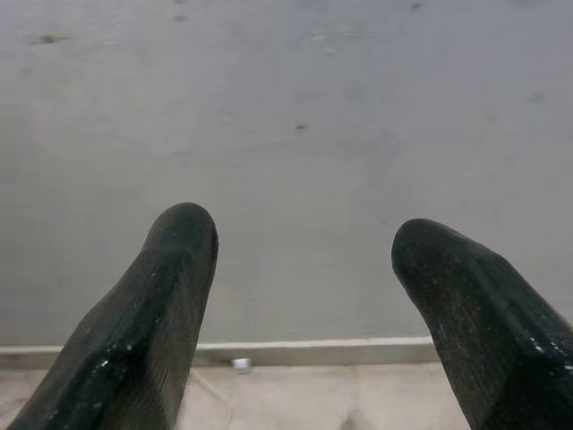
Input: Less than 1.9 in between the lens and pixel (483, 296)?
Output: Nope.
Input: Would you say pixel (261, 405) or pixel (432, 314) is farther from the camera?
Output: Pixel (261, 405).
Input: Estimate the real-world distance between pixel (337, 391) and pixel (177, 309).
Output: About 36.7 in.
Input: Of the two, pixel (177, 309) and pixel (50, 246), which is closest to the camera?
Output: Pixel (177, 309).
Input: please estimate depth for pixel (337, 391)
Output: About 35.0 in.
